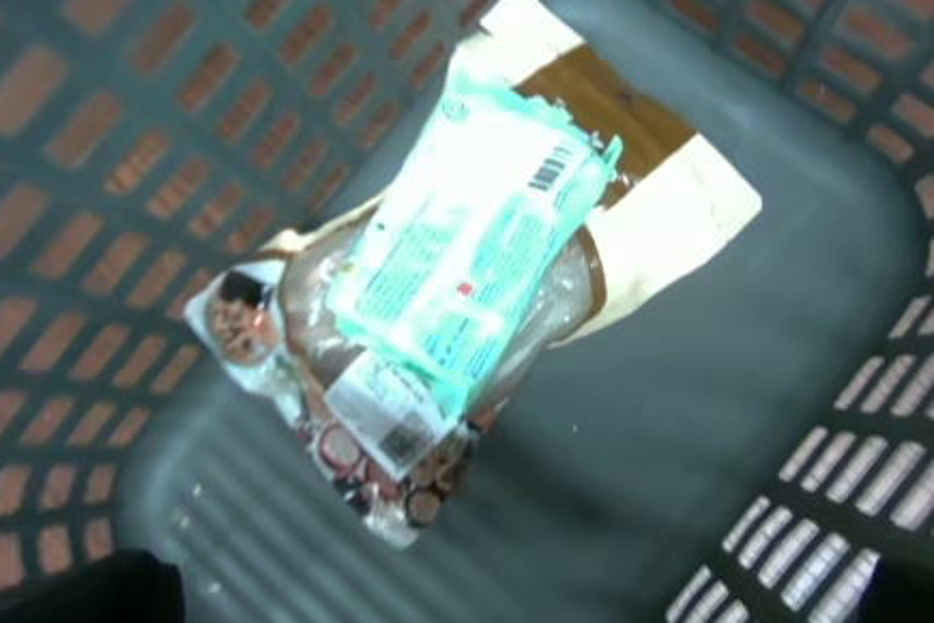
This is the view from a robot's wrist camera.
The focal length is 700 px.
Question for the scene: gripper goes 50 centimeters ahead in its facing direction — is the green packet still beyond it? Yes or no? no
